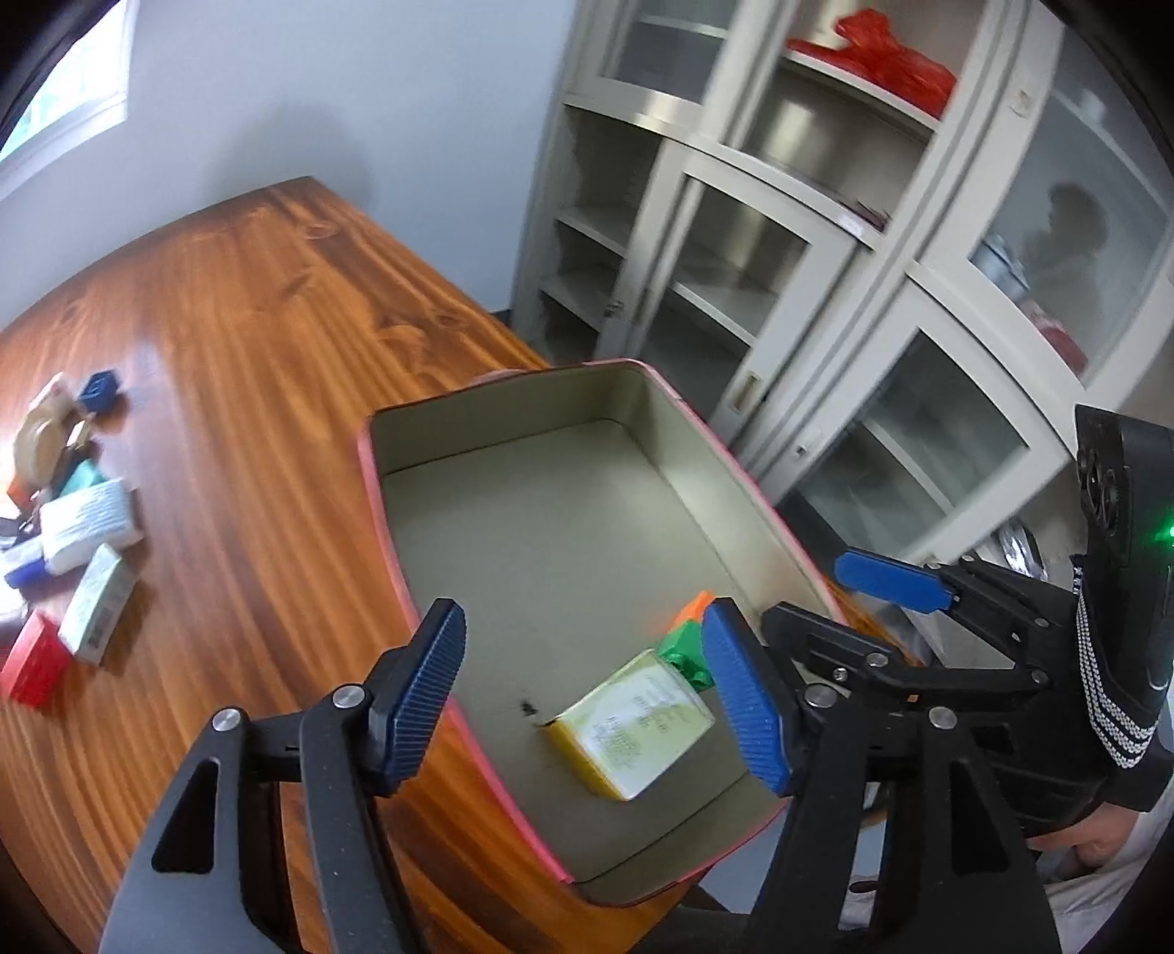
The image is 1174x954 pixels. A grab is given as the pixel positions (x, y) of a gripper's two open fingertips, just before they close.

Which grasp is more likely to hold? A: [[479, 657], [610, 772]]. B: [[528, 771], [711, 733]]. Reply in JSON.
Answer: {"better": "B", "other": "finger_hits_object"}

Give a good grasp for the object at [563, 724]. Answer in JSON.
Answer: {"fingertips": [[533, 696], [696, 752]]}

